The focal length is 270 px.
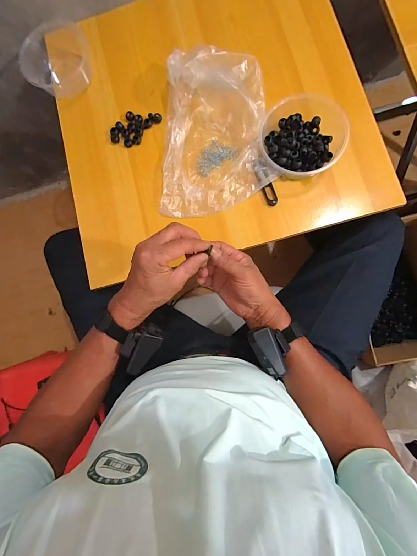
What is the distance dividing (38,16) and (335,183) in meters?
0.714

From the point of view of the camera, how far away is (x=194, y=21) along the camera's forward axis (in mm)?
564

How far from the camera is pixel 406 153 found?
2.562 feet

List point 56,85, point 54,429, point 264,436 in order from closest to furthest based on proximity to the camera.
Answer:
point 264,436, point 54,429, point 56,85

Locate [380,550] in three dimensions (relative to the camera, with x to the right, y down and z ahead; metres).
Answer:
(0.129, 0.203, 0.200)

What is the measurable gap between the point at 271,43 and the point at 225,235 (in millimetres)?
402

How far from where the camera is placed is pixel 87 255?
53.1 centimetres

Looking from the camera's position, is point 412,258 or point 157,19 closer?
point 157,19

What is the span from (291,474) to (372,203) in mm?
442

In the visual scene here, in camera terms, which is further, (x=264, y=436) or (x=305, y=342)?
(x=305, y=342)

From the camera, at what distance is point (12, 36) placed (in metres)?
0.601

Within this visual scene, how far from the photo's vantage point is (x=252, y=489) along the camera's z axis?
0.218 metres

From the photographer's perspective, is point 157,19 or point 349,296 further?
point 157,19

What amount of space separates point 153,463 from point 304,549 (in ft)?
0.436

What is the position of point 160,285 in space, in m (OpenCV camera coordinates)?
(-0.063, 0.010, 0.352)

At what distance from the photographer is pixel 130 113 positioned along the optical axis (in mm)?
549

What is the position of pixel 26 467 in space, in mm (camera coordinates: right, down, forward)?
(-199, 208, 296)

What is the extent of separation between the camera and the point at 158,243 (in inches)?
13.75

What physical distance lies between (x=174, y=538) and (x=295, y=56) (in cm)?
72.9

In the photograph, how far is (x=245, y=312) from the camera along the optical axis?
1.356 feet

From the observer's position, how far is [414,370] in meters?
0.594

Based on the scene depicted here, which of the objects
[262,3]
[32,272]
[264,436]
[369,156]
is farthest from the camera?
[32,272]

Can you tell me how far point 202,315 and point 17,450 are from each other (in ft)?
1.231
